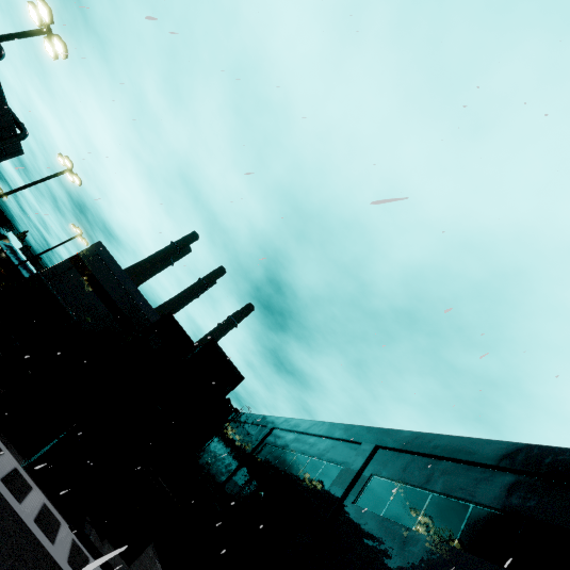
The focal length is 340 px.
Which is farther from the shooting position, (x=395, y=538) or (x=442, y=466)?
(x=442, y=466)

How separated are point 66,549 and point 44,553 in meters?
1.64

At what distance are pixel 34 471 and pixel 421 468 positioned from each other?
13.6 metres

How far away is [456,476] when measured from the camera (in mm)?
11919

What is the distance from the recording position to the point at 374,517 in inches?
496

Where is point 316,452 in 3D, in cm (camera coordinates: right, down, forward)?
(166, 913, 1874)

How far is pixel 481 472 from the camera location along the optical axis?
37.7 feet

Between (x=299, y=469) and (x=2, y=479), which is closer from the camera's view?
(x=2, y=479)

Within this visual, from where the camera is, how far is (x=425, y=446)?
13693mm

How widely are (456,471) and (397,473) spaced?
239 centimetres

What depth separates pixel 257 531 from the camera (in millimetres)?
16747

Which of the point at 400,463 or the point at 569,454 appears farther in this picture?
the point at 400,463

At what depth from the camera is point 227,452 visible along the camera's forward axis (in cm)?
2704

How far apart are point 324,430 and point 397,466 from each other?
6235 mm

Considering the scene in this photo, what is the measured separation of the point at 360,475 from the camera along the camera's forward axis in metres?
14.9

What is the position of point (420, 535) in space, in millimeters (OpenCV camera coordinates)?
(4167, 7808, 10905)

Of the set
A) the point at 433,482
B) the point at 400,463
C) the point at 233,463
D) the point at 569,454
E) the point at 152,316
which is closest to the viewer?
the point at 569,454

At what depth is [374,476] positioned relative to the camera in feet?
47.7

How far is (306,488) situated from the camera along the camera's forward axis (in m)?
16.6

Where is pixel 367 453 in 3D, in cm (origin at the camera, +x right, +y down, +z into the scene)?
(363, 759, 1562)

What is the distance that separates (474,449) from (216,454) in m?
21.8

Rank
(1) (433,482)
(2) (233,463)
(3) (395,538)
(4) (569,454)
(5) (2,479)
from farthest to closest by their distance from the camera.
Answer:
(2) (233,463)
(1) (433,482)
(3) (395,538)
(4) (569,454)
(5) (2,479)

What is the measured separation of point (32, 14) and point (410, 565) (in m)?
25.5
